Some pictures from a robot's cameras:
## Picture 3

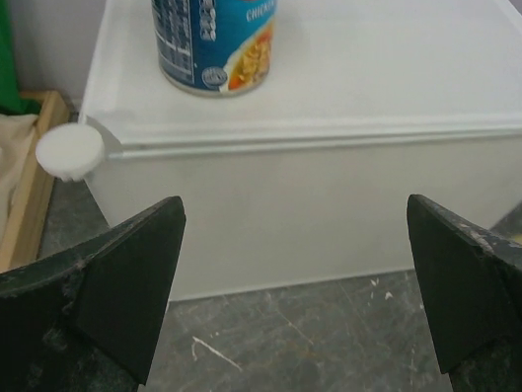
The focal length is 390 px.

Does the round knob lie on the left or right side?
left
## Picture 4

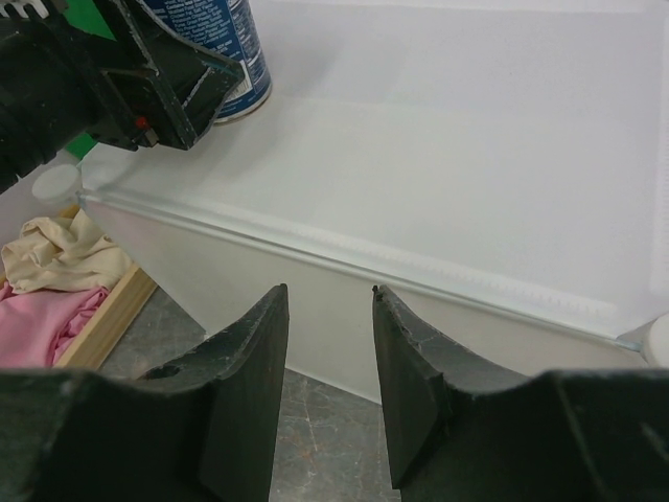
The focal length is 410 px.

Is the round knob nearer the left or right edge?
left
